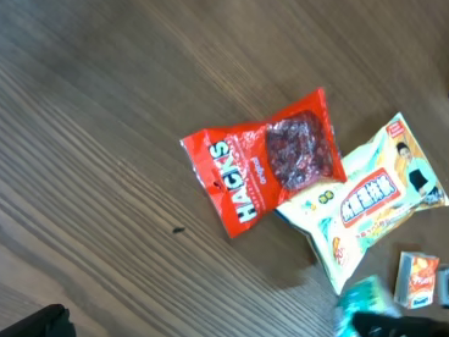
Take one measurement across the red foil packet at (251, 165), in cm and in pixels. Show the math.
Real span ≈ 15.3 cm
Endpoints: (206, 188), (330, 126)
Apparent span = √((330 − 206)² + (188 − 126)²) = 139 px
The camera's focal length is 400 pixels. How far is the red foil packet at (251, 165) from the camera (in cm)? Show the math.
Depth = focal length × real span ÷ apparent span = 400 × 15.3 ÷ 139 = 44.0 cm
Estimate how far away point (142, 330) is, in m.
0.404
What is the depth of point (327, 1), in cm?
46.7
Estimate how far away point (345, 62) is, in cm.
48.6
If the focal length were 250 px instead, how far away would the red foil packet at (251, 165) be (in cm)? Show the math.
Depth = focal length × real span ÷ apparent span = 250 × 15.3 ÷ 139 = 27.5 cm
